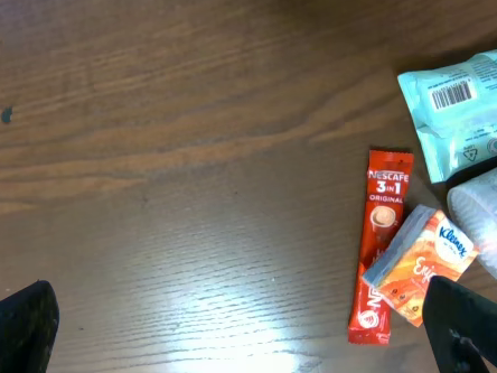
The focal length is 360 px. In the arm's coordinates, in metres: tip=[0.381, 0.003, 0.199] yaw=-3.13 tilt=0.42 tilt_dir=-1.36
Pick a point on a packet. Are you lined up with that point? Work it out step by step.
Packet: pixel (489, 102)
Spot straight below the gripper: (257, 216)
Error right in the picture: about 0.164 m
Error up in the picture: about 0.087 m
Picture right, in the arm's axes = (cos(yaw), sin(yaw)) = (cos(-3.13), sin(-3.13)) = (-1.000, -0.012)
Picture up, in the arm's axes = (-sin(yaw), cos(yaw)) = (0.012, -1.000)
Move = error right * picture right + error up * picture up = 0.164 * (-1.000, -0.012) + 0.087 * (0.012, -1.000) = (-0.163, -0.089) m
Goal = tip + move = (0.381, 0.003) + (-0.163, -0.089) = (0.218, -0.086) m
Distance to move = sqrt((-0.163)^2 + (-0.089)^2) = 0.186 m
Lined up (within 0.02 m)? 0.186 >= 0.02, so no
